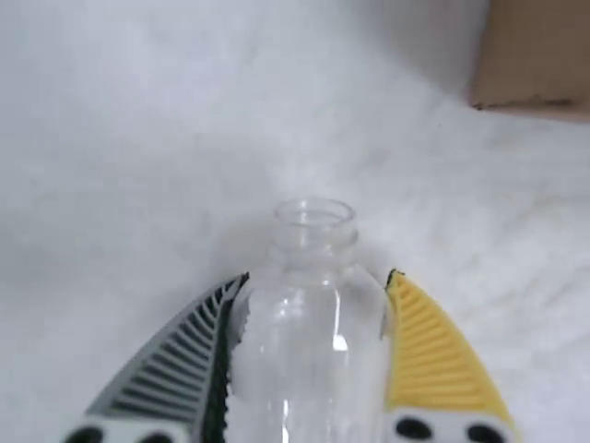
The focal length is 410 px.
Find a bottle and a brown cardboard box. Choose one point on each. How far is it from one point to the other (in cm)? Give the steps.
Bottle: at (310, 320), depth ≈ 10.3 cm
Brown cardboard box: at (533, 66), depth ≈ 8.5 cm
Offset in the image plane ≈ 7.2 cm
Depth offset = 10.3 - 8.5 = 1.8 cm
Distance = sqrt(offset in the image plane^2 + depth offset^2) = sqrt(7.2^2 + 1.8^2) = 7.4 cm
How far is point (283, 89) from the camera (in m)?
0.118
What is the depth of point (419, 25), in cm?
11.5
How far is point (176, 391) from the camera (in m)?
0.083
